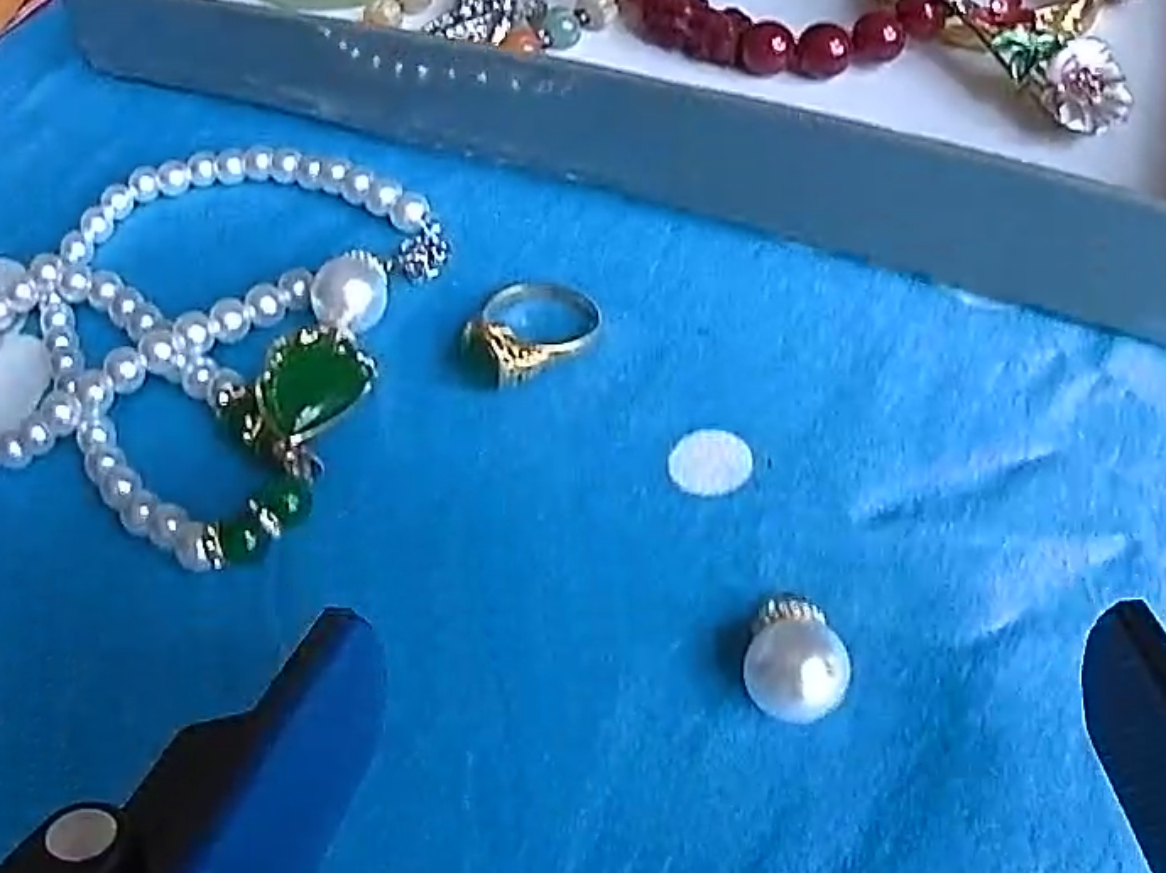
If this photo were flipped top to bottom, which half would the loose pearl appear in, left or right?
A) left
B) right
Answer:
B
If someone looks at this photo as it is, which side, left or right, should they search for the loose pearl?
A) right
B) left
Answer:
A
